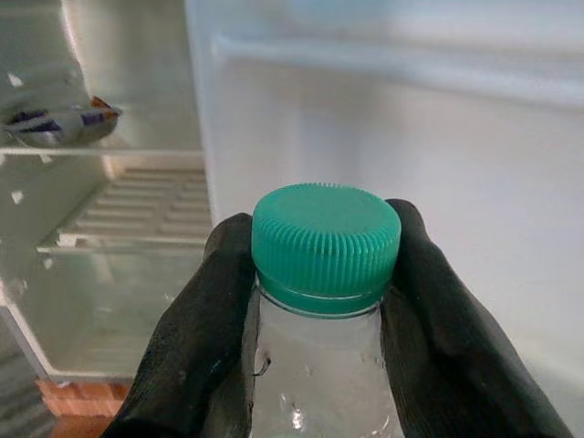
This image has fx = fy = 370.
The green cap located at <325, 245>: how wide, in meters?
0.029 m
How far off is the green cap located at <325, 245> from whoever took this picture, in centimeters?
6.5 cm
